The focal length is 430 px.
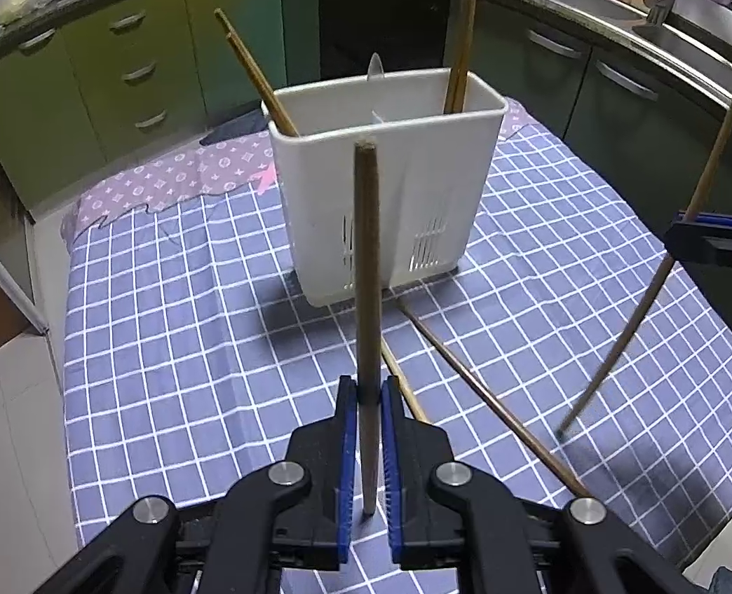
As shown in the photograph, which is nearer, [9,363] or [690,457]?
[690,457]

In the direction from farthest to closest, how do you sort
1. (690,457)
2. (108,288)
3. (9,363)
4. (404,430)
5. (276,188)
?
(9,363)
(276,188)
(108,288)
(690,457)
(404,430)

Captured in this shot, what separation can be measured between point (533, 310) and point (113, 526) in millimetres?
341

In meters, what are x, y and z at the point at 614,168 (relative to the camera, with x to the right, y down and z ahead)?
(0.550, -0.281, 0.810)

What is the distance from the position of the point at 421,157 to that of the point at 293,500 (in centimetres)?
21.5

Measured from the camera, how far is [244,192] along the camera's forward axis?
0.424 meters

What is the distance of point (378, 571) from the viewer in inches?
8.94

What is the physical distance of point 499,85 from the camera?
3.113 ft

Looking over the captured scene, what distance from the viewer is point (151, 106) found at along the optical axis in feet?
4.769

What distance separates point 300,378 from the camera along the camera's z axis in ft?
1.004

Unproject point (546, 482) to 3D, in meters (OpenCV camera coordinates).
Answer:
(0.124, 0.129, 0.260)

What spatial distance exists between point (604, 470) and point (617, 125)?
2.527ft

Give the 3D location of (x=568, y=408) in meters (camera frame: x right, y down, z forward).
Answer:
(0.153, 0.085, 0.293)

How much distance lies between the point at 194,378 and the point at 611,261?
15.51 inches

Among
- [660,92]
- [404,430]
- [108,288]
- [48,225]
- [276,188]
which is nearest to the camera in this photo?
[404,430]

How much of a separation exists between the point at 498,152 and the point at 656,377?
314 mm

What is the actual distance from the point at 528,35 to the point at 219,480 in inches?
38.96

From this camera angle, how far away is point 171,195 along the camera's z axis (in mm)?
424

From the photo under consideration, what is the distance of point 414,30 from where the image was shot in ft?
3.458

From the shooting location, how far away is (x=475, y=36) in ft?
2.983

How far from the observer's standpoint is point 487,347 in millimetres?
324

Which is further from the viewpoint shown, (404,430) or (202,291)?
(202,291)

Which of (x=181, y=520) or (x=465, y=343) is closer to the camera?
(x=181, y=520)
